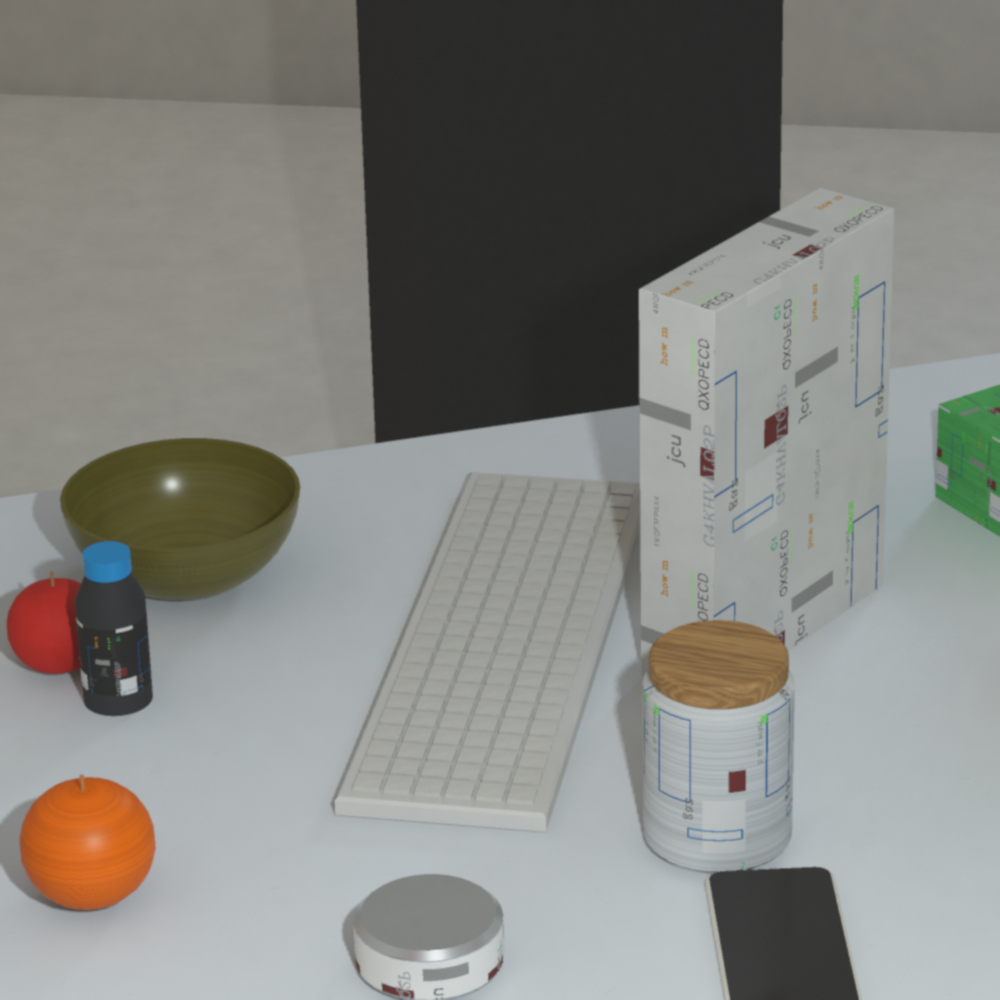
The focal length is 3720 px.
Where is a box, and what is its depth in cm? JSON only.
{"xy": [767, 423], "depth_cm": 232.4}
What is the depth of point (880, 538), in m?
2.479
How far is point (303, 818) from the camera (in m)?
2.263
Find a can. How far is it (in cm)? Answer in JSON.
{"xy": [429, 937], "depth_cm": 208.6}
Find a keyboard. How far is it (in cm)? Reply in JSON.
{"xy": [498, 656], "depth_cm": 239.6}
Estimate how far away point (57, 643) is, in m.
2.388
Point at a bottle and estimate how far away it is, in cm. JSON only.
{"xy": [112, 633], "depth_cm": 234.5}
